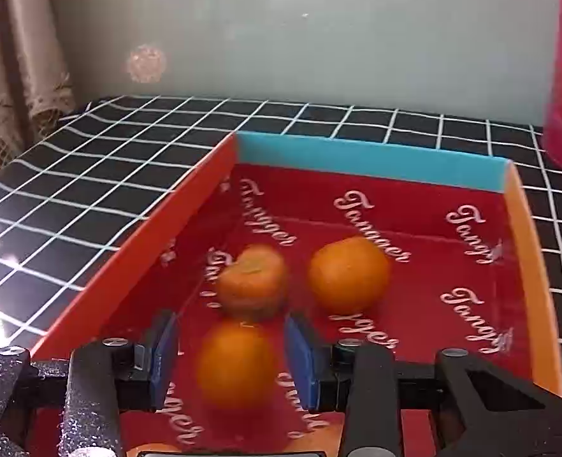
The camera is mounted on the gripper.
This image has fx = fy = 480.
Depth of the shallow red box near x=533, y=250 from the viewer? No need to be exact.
18 centimeters

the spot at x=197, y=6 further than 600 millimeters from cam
nope

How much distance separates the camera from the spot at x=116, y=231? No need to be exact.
30 centimeters

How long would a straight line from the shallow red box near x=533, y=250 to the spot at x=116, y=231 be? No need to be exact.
25 centimeters

